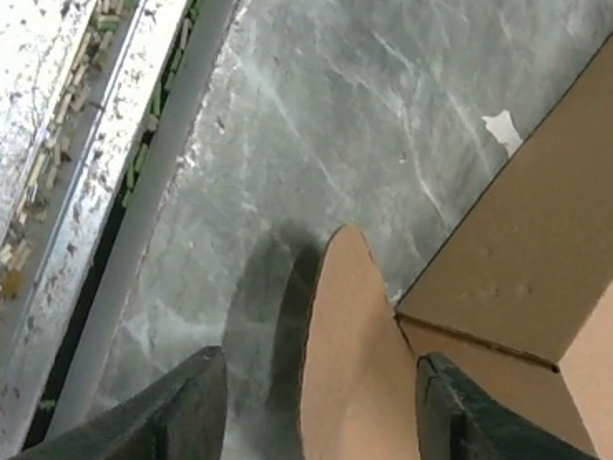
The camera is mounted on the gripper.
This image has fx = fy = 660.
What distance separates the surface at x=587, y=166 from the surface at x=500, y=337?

8 centimeters

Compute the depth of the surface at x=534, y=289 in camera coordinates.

19 centimeters

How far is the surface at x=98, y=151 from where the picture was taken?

15 centimeters

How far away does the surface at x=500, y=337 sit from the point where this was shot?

18 centimeters

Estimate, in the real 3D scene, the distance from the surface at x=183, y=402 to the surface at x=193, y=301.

6 centimeters

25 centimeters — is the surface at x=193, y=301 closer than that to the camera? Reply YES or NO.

YES

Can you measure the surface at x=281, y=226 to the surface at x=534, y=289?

8 centimeters

